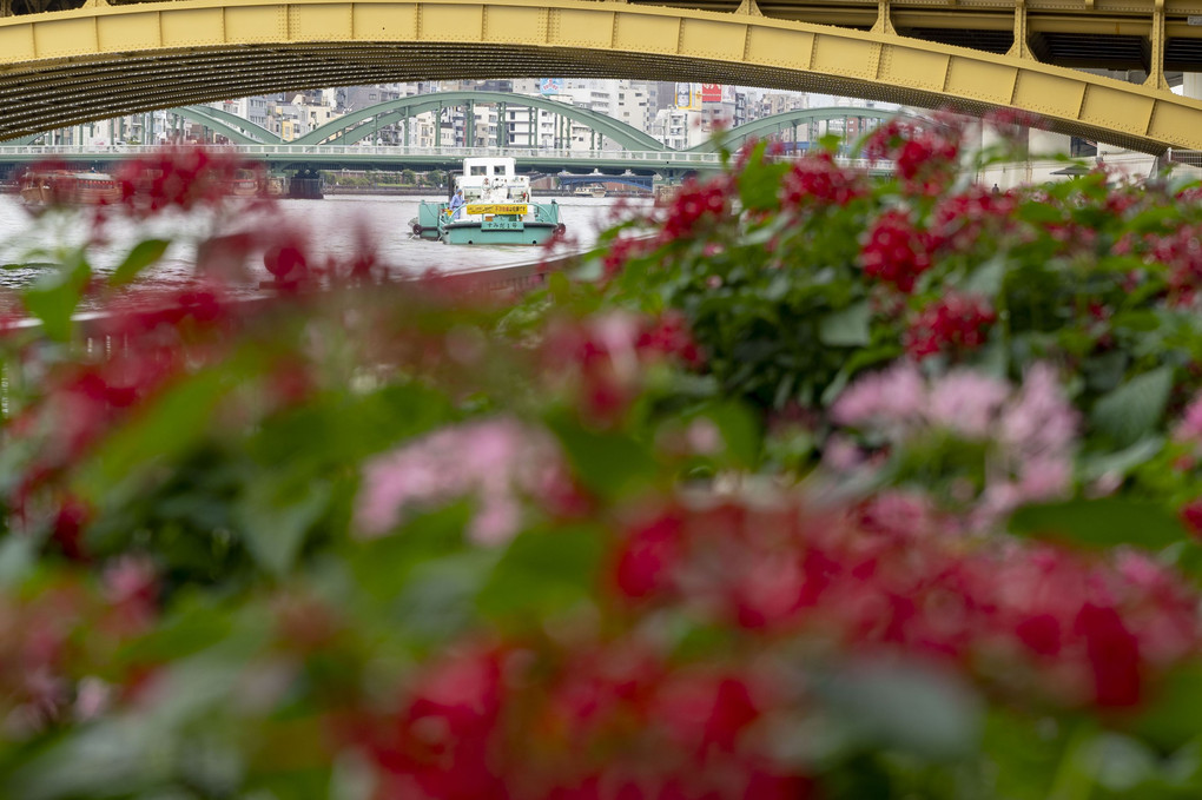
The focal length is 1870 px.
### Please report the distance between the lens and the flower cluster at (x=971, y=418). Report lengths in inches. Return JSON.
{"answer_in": 21.8}

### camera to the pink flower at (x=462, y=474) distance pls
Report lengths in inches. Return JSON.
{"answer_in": 21.7}

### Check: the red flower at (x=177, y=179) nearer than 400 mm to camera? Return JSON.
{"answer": false}

